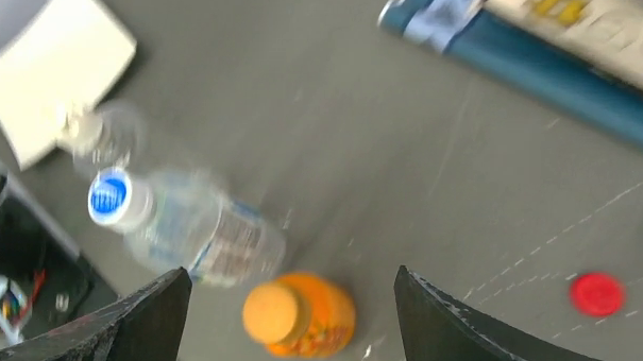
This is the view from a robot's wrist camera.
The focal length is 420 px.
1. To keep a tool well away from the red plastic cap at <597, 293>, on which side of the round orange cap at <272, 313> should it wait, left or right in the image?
left
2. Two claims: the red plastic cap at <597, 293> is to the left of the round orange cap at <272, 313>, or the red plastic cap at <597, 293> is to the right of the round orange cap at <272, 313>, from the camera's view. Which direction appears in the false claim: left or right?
left
